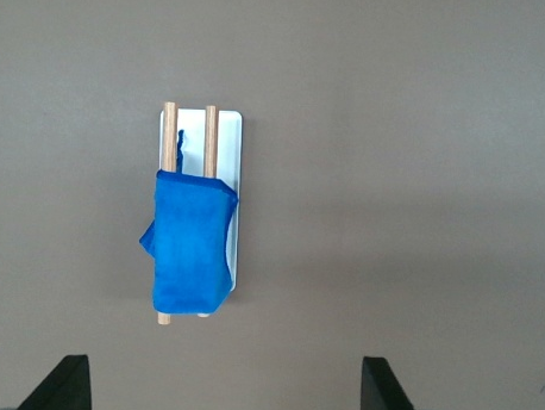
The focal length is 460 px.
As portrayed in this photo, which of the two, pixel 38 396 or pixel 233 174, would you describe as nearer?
pixel 38 396

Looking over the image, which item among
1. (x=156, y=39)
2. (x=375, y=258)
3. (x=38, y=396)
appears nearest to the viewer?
(x=38, y=396)

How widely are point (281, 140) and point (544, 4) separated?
14.95 inches

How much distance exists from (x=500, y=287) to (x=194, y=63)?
0.51 meters

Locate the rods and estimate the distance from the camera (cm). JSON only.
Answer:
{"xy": [210, 140], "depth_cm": 50.5}

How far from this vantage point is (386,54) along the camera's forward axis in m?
0.60

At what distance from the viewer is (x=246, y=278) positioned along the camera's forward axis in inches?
24.85

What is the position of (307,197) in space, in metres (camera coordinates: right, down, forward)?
(0.047, -0.010, 0.622)

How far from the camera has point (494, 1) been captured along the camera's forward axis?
1.976ft

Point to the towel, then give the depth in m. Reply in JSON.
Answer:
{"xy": [192, 243], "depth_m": 0.503}

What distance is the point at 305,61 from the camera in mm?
602

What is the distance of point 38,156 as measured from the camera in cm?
60.3

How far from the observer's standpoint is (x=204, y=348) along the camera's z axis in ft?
2.10

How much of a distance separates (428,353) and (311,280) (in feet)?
0.65

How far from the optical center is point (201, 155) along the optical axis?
568mm

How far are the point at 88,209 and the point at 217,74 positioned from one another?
0.816 ft

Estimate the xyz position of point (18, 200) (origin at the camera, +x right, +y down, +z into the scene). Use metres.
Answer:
(-0.344, -0.006, 0.608)

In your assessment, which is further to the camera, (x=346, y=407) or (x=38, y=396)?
(x=346, y=407)

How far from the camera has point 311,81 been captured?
60.5cm
